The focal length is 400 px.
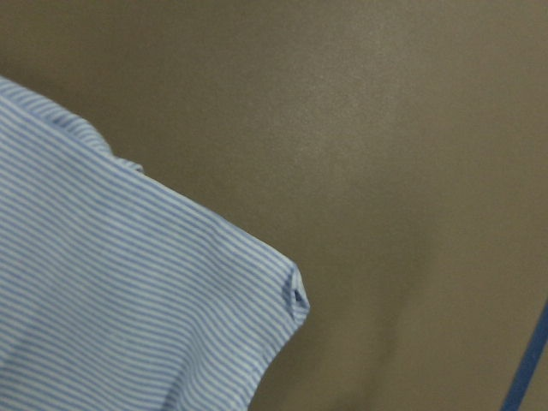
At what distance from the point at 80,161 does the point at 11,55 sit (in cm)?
5.0

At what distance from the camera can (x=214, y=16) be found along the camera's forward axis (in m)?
0.159

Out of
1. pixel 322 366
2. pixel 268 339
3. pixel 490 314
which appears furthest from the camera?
pixel 490 314

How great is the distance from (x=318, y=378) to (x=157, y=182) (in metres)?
0.104

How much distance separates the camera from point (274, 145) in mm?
164

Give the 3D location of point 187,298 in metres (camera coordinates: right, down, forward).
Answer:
(-0.032, 0.035, 0.146)

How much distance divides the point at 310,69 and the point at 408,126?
0.052 metres

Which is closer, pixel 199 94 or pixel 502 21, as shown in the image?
pixel 199 94

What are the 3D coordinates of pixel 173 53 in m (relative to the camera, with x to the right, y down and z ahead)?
(-0.040, -0.059, 0.155)

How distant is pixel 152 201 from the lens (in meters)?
0.139

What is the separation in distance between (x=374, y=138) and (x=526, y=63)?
94mm

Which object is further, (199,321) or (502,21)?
(502,21)

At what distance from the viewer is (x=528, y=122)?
197 millimetres

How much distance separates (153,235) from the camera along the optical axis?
0.141 meters

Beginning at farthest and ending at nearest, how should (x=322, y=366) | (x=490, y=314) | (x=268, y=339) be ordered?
(x=490, y=314)
(x=322, y=366)
(x=268, y=339)

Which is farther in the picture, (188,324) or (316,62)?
(316,62)

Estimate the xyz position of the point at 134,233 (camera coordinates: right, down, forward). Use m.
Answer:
(-0.049, 0.010, 0.139)

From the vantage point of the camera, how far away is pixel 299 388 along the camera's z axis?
0.164 m

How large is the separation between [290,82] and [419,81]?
62mm

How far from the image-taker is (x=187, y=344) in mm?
145

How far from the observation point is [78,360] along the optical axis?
0.136 meters

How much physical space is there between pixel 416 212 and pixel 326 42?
85 millimetres

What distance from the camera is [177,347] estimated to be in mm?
145
